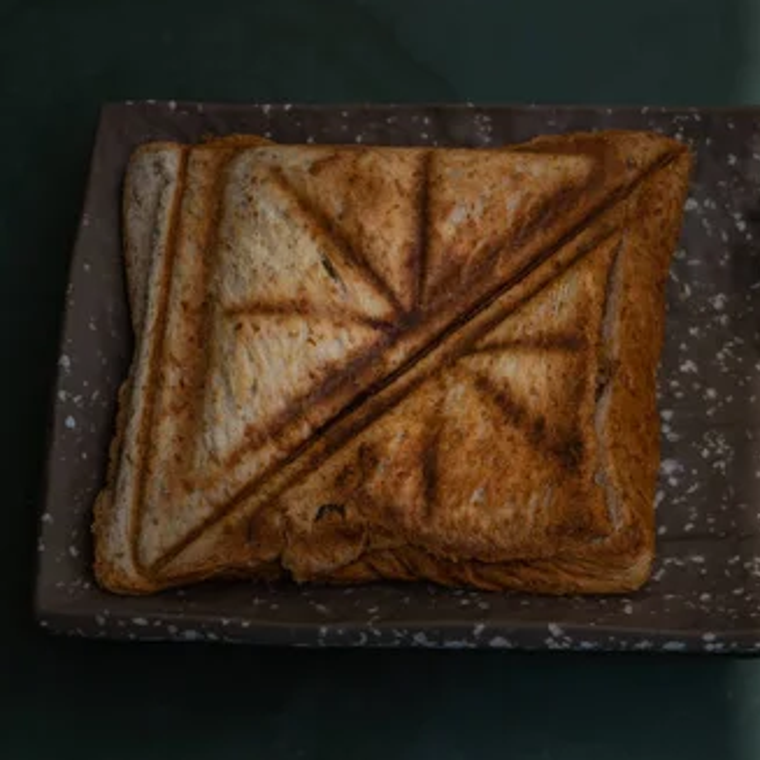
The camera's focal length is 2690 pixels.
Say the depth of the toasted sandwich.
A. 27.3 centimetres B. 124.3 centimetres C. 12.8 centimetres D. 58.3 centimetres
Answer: D
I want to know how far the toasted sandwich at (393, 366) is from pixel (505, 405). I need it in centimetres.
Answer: 2.6 centimetres
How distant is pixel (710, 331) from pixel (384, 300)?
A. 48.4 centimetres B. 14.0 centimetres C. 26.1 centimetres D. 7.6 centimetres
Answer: D
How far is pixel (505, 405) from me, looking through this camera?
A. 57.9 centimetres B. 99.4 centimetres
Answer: A
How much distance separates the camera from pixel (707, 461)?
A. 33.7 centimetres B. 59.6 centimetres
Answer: B
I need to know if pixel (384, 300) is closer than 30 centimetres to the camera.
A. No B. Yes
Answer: A
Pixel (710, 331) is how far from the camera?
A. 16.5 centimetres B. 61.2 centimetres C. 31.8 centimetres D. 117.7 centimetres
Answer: B
